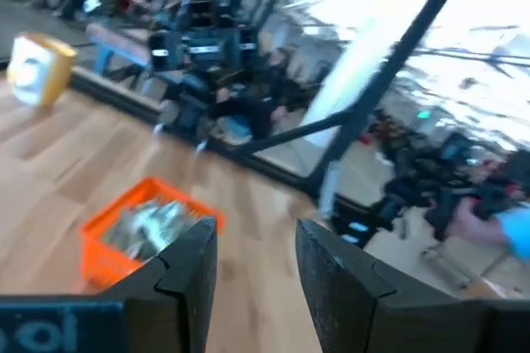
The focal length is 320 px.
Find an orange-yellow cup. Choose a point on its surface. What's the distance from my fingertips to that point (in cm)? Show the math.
Where the fingertips would meet: pixel (261, 235), depth ≈ 11.0 cm
Orange-yellow cup: pixel (43, 60), depth ≈ 50.1 cm
Ahead = object depth − fingertip depth = 50.1 − 11.0 = 39.1 cm
Right of the fingertips ≈ -30.9 cm
Down from the fingertips ≈ -20.9 cm
Total distance = √(ahead² + right² + down²) = √(39.1² + (-30.9)² + (-20.9)²) = 54.0 cm
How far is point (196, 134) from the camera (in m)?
0.739
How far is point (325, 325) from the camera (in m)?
0.082
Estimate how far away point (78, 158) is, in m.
0.468
